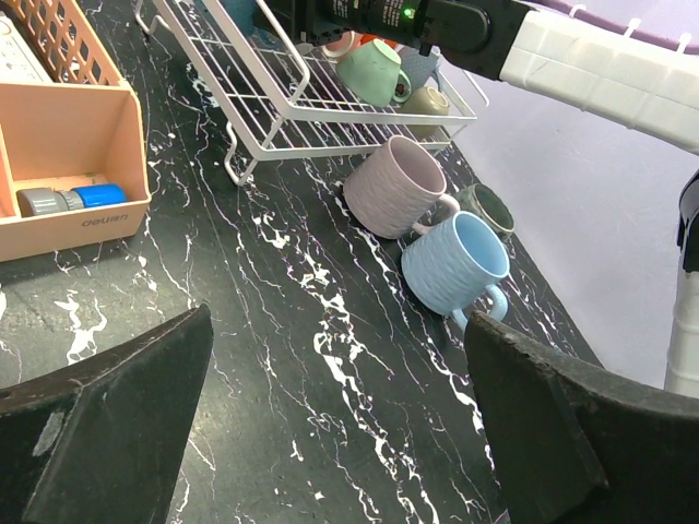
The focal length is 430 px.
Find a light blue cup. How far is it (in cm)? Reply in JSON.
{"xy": [454, 264], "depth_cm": 45.9}
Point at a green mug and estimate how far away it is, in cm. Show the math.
Location: (369, 71)
Edge pixels: (357, 49), (391, 100)
Size in the image = √((391 − 357)² + (100 − 49)²) = 61 px
Physical size ≈ 8.4 cm
Depth = focal length × physical size ÷ size in the image = 430 × 8.4 ÷ 61 = 59.2 cm
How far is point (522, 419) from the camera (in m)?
0.10
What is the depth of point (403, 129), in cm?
65.3
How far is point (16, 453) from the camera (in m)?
0.06
